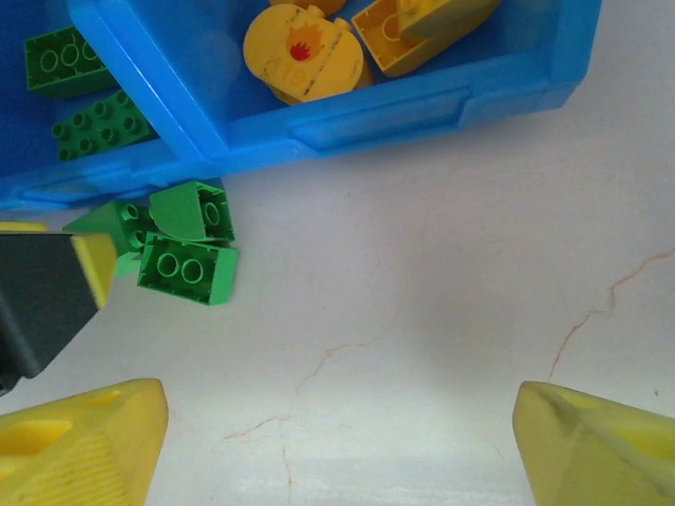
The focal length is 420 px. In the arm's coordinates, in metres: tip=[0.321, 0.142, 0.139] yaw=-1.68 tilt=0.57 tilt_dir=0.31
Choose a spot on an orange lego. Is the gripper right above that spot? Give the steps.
Orange lego: at (308, 57)
Where the gripper would land: (401, 329)
Error right in the image ≈ -0.038 m
Error up in the image ≈ 0.129 m
Image right, in the arm's axes = (cos(yaw), sin(yaw)) = (cos(-1.68), sin(-1.68)) = (-0.109, -0.994)
Image up, in the arm's axes = (-sin(yaw), cos(yaw)) = (0.994, -0.109)
Move = error right × image right + error up × image up = -0.038 × (-0.109, -0.994) + 0.129 × (0.994, -0.109) = (0.132, 0.024) m
New position = tip + move = (0.321, 0.142) + (0.132, 0.024) = (0.453, 0.166) m
Length of the move = √(0.132² + 0.024²) = 0.134 m
Lined up (within 0.02 m)? 0.134 ≥ 0.02, so no
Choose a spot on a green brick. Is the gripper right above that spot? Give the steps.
Green brick: at (64, 69)
Where the gripper would land: (401, 329)
Error right in the image ≈ -0.200 m
Error up in the image ≈ 0.151 m
Image right, in the arm's axes = (cos(yaw), sin(yaw)) = (cos(-1.68), sin(-1.68)) = (-0.109, -0.994)
Image up, in the arm's axes = (-sin(yaw), cos(yaw)) = (0.994, -0.109)
Move = error right × image right + error up × image up = -0.200 × (-0.109, -0.994) + 0.151 × (0.994, -0.109) = (0.172, 0.182) m
New position = tip + move = (0.321, 0.142) + (0.172, 0.182) = (0.493, 0.324) m
Length of the move = √(0.172² + 0.182²) = 0.250 m
Lined up (within 0.02 m)? 0.250 ≥ 0.02, so no
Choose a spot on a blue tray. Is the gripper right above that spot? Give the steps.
Blue tray: at (172, 52)
Where the gripper would land: (401, 329)
Error right in the image ≈ -0.071 m
Error up in the image ≈ 0.107 m
Image right, in the arm's axes = (cos(yaw), sin(yaw)) = (cos(-1.68), sin(-1.68)) = (-0.109, -0.994)
Image up, in the arm's axes = (-sin(yaw), cos(yaw)) = (0.994, -0.109)
Move = error right × image right + error up × image up = -0.071 × (-0.109, -0.994) + 0.107 × (0.994, -0.109) = (0.114, 0.059) m
New position = tip + move = (0.321, 0.142) + (0.114, 0.059) = (0.435, 0.201) m
Length of the move = √(0.114² + 0.059²) = 0.128 m
Lined up (within 0.02 m)? 0.128 ≥ 0.02, so no
